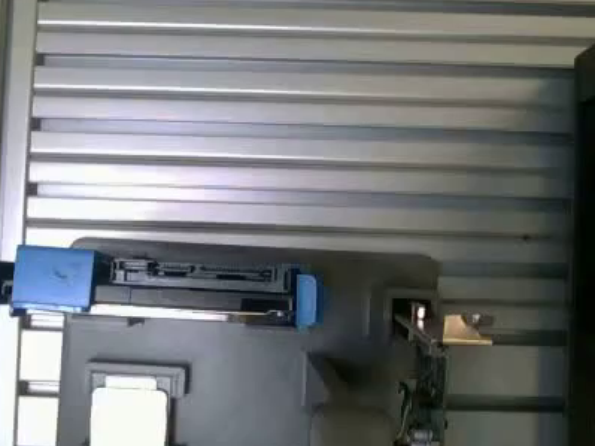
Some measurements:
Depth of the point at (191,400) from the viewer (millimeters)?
334 mm
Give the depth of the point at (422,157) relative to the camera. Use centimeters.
36.4 cm
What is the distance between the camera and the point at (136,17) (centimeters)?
35.8 cm
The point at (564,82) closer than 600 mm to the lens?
yes
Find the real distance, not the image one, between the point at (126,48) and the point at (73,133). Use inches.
2.4 in
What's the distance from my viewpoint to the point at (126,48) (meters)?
0.357 m
